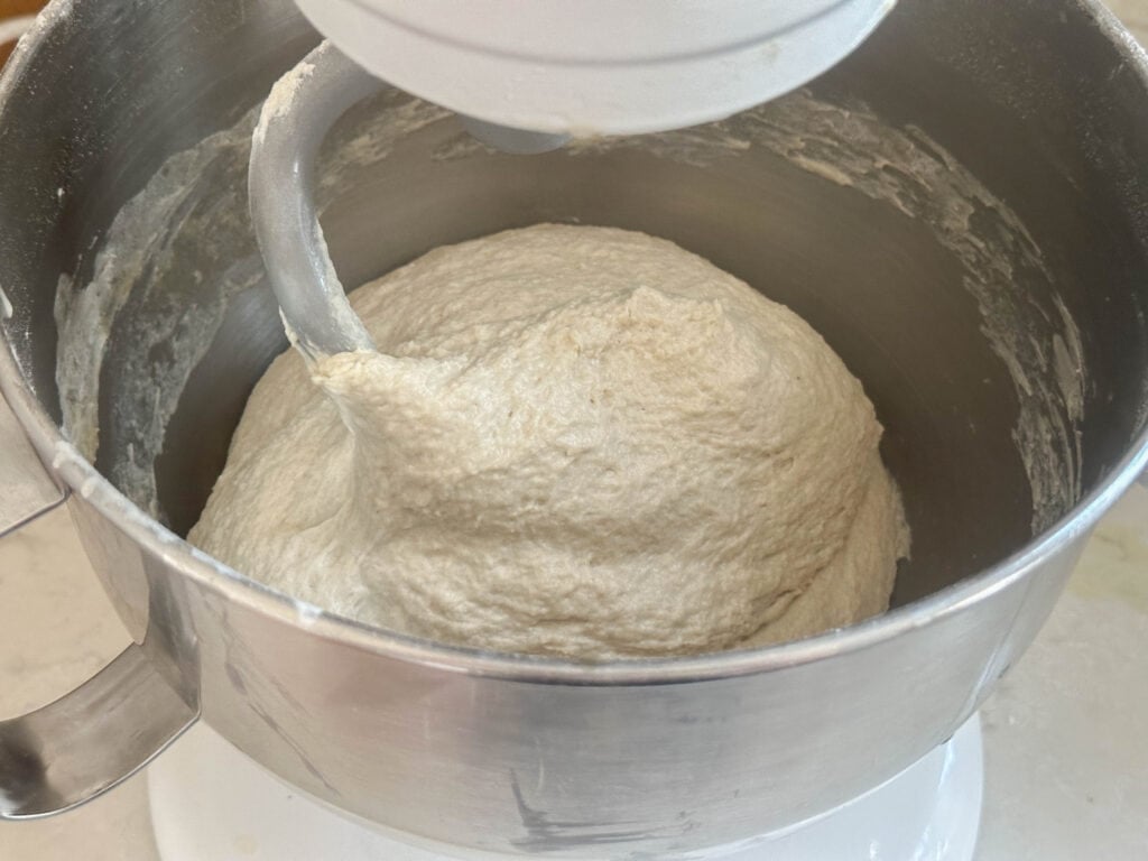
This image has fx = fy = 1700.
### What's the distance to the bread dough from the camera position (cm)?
42.9 centimeters

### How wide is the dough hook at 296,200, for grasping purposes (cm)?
6.9 centimeters

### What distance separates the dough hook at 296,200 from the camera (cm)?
37.4 centimeters

